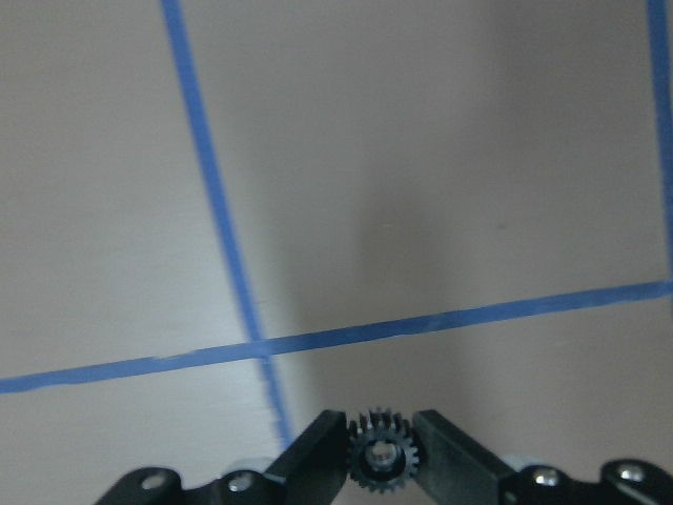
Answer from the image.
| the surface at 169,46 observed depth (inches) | 10 |
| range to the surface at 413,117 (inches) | 10 |
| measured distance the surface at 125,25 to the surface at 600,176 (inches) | 10 |
